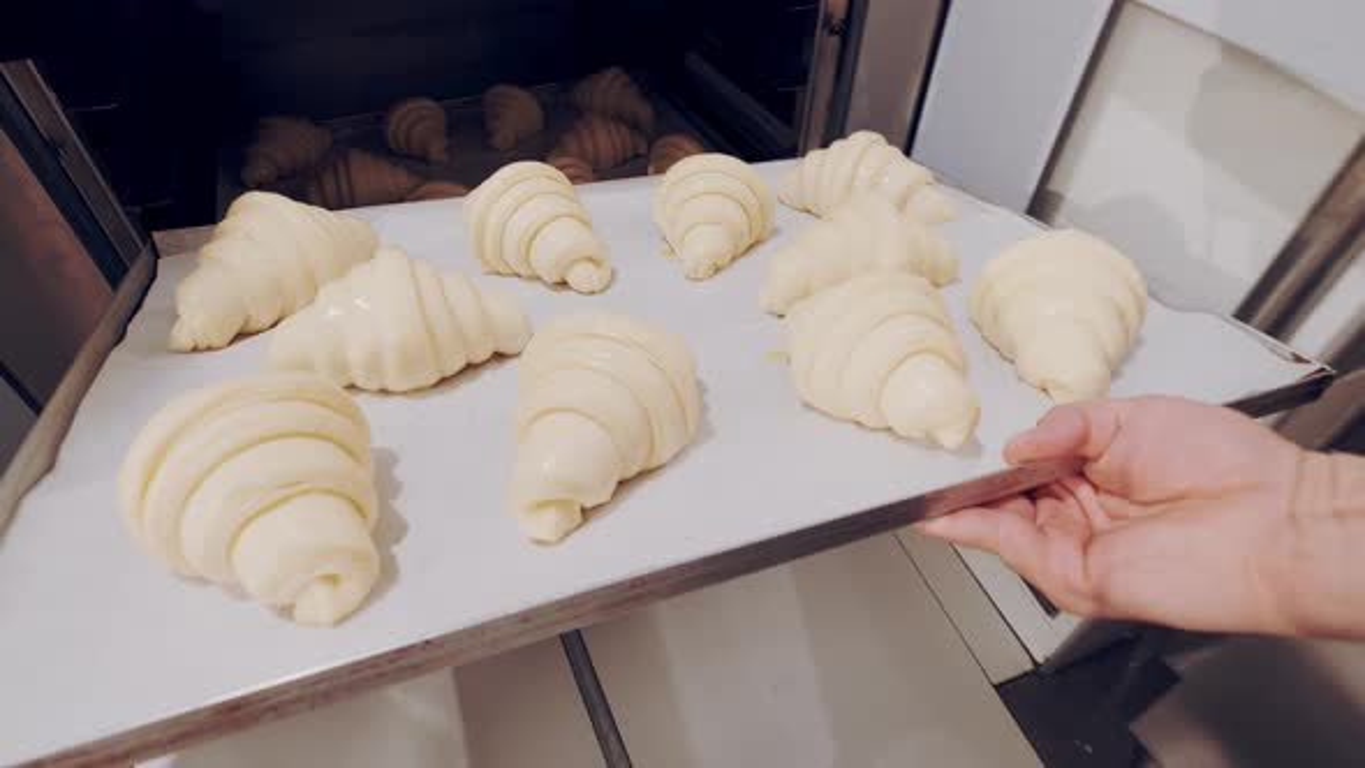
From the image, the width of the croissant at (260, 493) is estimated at 10.2 cm.
